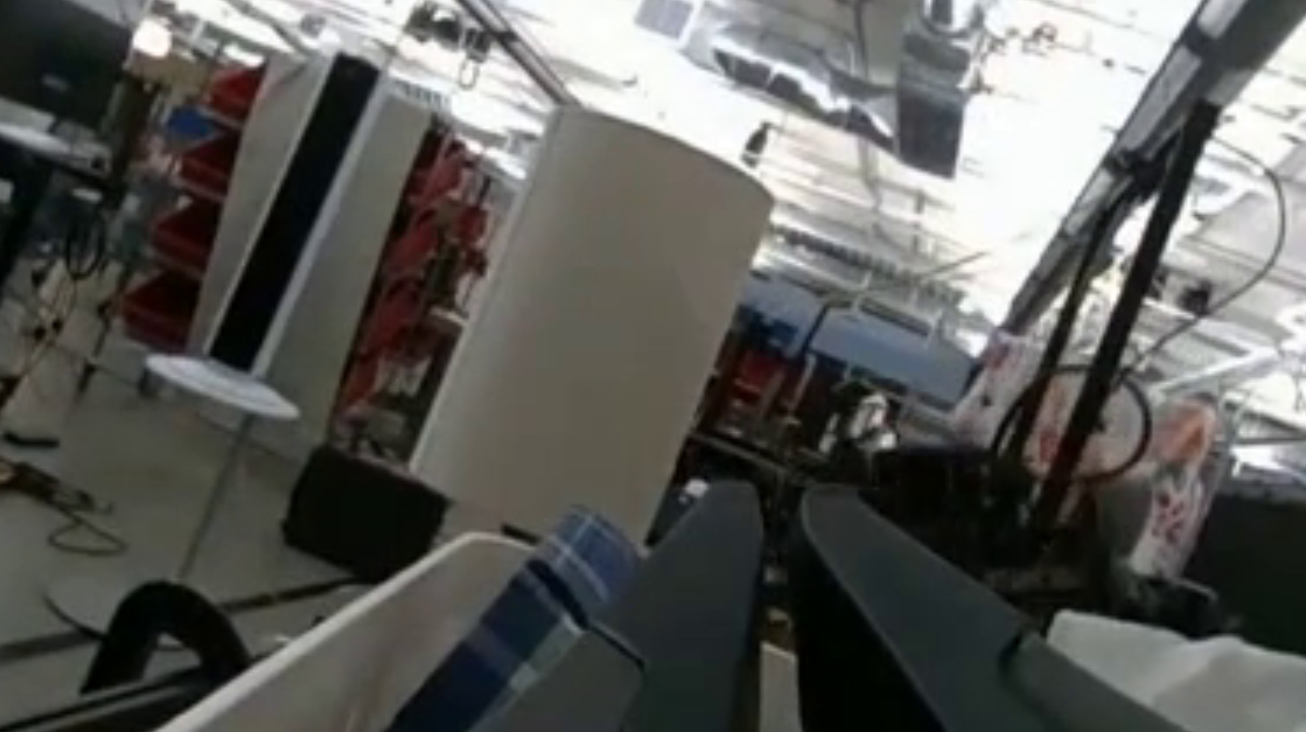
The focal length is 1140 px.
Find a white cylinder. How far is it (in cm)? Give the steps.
Location: (642, 218)
Endpoints: (482, 289), (707, 379)
Span in pixels = sqrt((707 - 482)^2 + (379 - 289)^2) = 242 px
Physical span: about 14.5 cm
Depth = focal length * physical span / span in pixels = 1140 * 14.5 / 242 = 68.3 cm
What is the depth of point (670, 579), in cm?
8.1
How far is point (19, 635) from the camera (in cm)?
258.9
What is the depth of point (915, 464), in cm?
67.7
